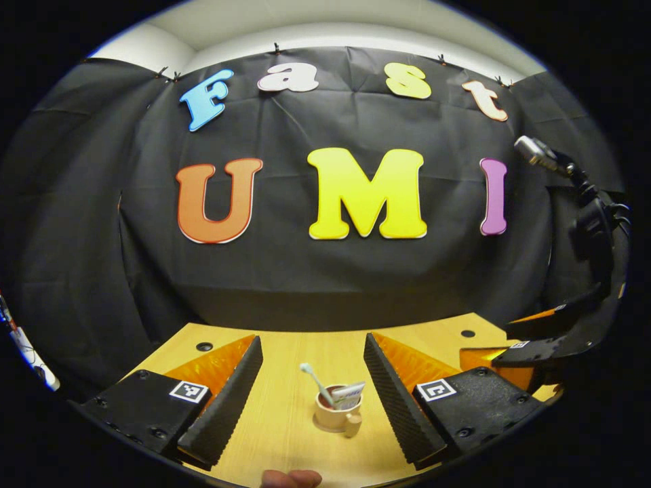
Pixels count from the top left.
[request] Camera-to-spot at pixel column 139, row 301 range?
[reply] Depth: 53.3cm.
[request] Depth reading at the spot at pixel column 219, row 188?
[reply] 58.7cm from the camera.
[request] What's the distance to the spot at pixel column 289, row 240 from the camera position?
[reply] Looks like 61.2cm.
